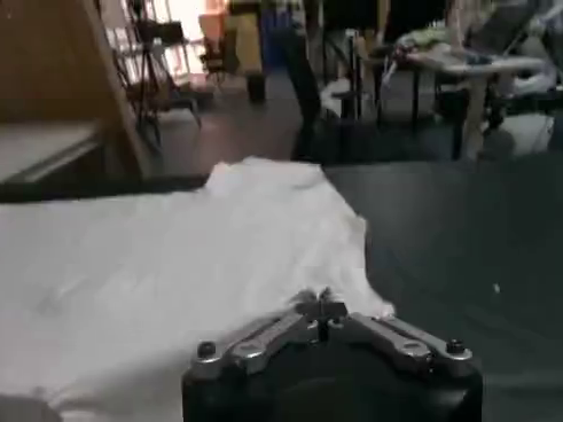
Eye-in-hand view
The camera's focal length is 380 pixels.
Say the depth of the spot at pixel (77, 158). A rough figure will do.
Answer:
around 1.21 m
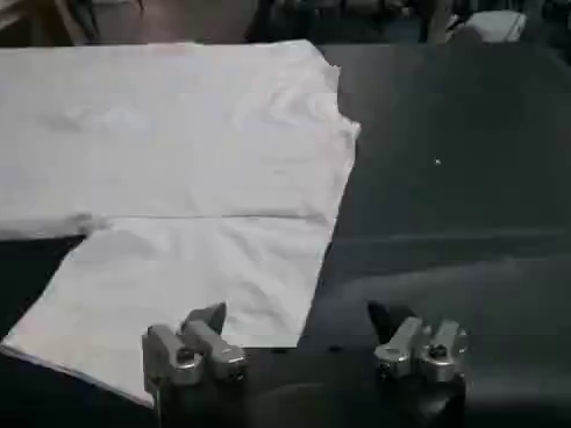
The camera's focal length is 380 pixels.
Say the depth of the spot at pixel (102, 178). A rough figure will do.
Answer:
around 0.38 m
